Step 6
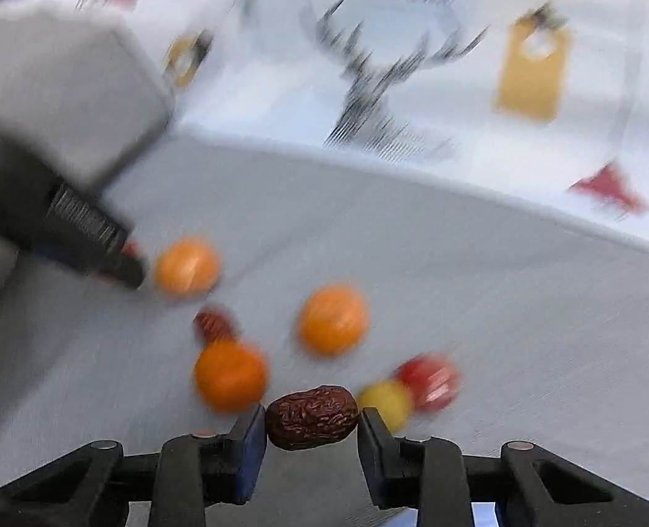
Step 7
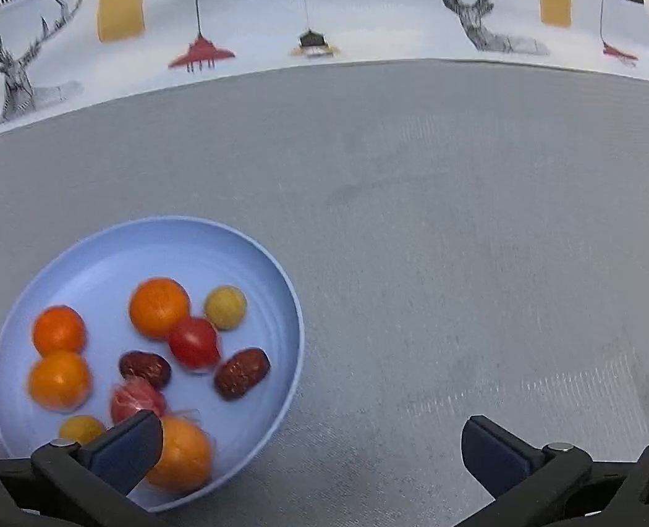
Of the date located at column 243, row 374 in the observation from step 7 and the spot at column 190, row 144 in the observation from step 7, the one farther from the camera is the spot at column 190, row 144 in the observation from step 7.
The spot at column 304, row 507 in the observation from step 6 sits 18.8 centimeters from the camera.
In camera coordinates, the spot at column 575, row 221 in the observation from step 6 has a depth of 34.6 centimeters.
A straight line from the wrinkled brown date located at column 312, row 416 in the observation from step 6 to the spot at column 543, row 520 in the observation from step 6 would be 8.5 centimeters long.
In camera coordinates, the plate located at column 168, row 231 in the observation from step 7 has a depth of 30.5 centimeters.
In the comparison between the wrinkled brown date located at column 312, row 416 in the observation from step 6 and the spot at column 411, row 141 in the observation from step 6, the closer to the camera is the wrinkled brown date located at column 312, row 416 in the observation from step 6.
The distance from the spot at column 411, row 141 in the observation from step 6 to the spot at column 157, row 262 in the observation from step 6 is 26.8 centimeters.
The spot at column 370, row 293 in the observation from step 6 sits 28.7 centimeters from the camera.
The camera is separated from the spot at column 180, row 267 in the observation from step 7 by 30.0 centimeters.
